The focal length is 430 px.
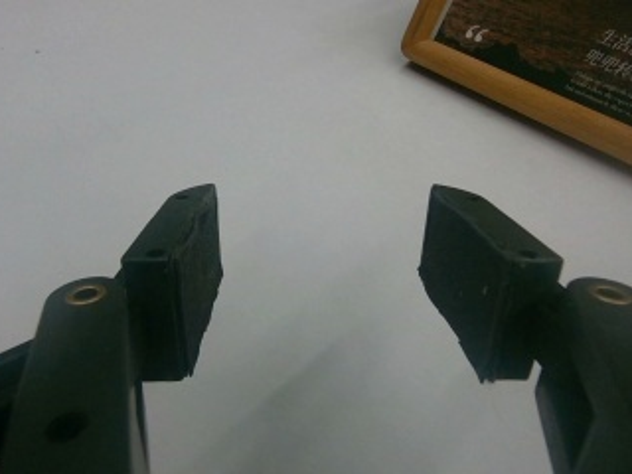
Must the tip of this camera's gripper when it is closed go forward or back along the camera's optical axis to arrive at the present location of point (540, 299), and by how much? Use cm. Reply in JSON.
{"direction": "back", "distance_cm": 2.8}

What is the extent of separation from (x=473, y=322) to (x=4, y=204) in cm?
19.1

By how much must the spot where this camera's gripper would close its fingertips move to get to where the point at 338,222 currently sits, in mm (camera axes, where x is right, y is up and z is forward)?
(10, 2, 80)

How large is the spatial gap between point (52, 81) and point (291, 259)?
0.18 metres

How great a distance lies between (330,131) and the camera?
0.23 metres

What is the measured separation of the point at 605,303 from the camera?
7.2 cm

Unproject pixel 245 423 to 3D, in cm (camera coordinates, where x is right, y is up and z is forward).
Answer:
(-2.2, -5.8, 13.2)

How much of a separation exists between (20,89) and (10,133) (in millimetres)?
40

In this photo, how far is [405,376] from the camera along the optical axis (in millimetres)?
146

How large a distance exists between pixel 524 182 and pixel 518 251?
15.2 cm

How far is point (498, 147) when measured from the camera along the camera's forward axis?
0.23 metres

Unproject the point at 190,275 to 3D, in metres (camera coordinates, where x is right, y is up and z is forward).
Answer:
(-0.025, -0.008, 0.084)

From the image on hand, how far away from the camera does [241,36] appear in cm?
28.6

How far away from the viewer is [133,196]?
187 mm

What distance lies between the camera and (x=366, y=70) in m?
0.27

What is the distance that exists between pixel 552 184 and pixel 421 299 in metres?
0.10

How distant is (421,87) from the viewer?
262 millimetres

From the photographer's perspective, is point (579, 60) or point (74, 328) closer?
point (74, 328)

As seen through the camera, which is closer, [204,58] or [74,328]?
[74,328]

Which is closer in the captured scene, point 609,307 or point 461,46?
point 609,307

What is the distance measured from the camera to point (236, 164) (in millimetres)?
205

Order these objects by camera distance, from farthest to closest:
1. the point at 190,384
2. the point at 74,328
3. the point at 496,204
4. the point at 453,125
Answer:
the point at 453,125, the point at 496,204, the point at 190,384, the point at 74,328

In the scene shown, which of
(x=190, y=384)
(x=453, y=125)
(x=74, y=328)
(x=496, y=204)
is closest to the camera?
(x=74, y=328)

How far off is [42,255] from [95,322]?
121 millimetres

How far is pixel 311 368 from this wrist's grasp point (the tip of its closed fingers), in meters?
0.06

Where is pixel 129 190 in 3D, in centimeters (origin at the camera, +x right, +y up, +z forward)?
(-8.4, 2.1, 18.9)

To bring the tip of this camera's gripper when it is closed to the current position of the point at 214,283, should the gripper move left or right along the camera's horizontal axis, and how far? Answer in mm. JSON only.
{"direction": "left", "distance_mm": 24}
